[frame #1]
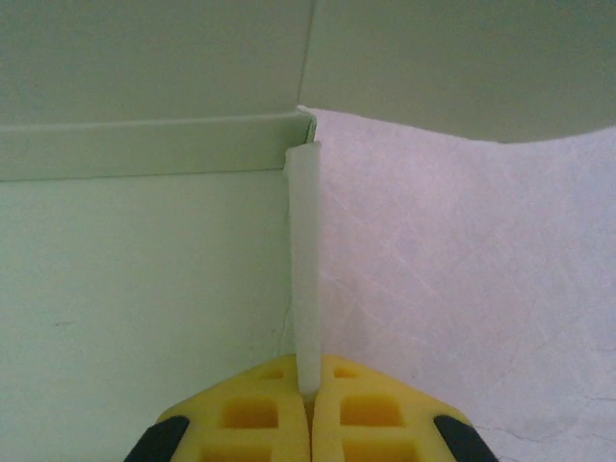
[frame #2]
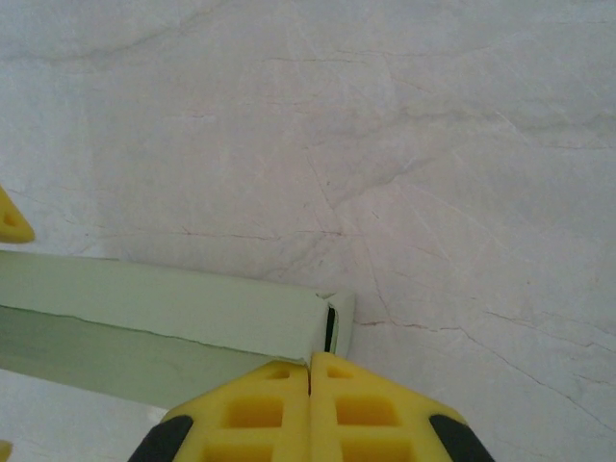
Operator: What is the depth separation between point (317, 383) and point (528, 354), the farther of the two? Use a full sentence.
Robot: From the camera, point (528, 354) is more distant than point (317, 383) by 4.6 inches.
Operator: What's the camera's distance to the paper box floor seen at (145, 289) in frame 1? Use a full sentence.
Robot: Along the camera's viewing axis, the paper box floor seen at (145, 289) in frame 1 is 4.3 inches out.
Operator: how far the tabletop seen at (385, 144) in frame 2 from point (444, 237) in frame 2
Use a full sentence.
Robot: The tabletop seen at (385, 144) in frame 2 and point (444, 237) in frame 2 are 2.5 inches apart.
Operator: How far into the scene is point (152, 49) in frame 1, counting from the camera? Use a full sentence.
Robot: Measured from the camera, point (152, 49) in frame 1 is 4.1 inches away.
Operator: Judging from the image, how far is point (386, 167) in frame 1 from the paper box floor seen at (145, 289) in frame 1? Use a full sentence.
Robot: The segment joining point (386, 167) in frame 1 and the paper box floor seen at (145, 289) in frame 1 has a length of 3.1 inches.
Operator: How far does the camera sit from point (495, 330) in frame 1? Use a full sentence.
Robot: Point (495, 330) in frame 1 appears at a camera distance of 4.6 inches.
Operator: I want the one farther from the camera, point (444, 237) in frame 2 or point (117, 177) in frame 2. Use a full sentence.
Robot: Depth comparison of point (444, 237) in frame 2 and point (117, 177) in frame 2: the farther is point (117, 177) in frame 2.
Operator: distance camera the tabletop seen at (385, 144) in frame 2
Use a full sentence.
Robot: The z-distance from the camera to the tabletop seen at (385, 144) in frame 2 is 8.9 inches.
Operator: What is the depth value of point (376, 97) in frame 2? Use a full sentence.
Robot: By my estimate, point (376, 97) in frame 2 is 9.1 inches from the camera.
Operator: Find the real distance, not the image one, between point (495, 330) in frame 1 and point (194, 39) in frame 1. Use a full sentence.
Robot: As the crow flies, point (495, 330) in frame 1 to point (194, 39) in frame 1 is 4.9 inches.
